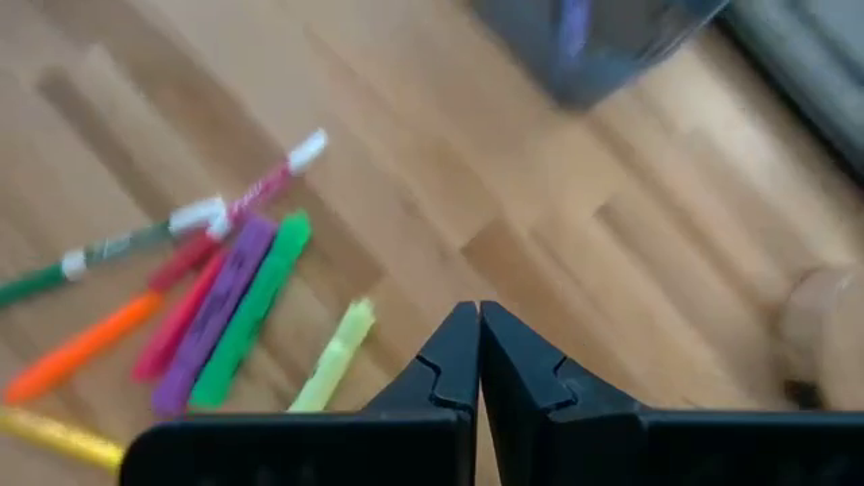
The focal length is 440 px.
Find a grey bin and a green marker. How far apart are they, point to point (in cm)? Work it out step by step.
Grey bin: at (640, 34), depth ≈ 33.5 cm
Green marker: at (211, 389), depth ≈ 24.3 cm
Gap across the image ≈ 37.1 cm
Depth gap = 33.5 − 24.3 = 9.2 cm
Total distance = √(gap across the image² + depth gap²) = √(37.1² + 9.2²) = 38.2 cm
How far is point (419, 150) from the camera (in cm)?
29.6
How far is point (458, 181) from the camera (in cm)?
29.8
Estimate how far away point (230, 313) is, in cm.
25.3
